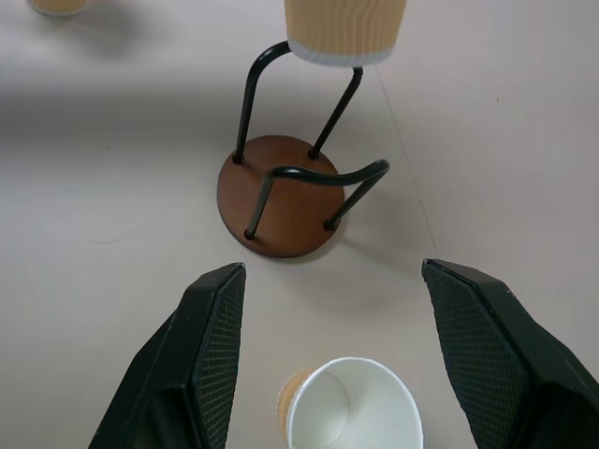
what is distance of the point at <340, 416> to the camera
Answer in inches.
Approx. 10.0 in
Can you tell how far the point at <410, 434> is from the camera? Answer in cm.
Approx. 19.5 cm
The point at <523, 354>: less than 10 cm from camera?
Yes
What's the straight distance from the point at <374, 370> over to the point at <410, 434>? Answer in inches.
Approx. 1.4 in
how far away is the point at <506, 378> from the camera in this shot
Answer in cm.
Approx. 6.6 cm
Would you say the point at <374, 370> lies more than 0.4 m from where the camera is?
No
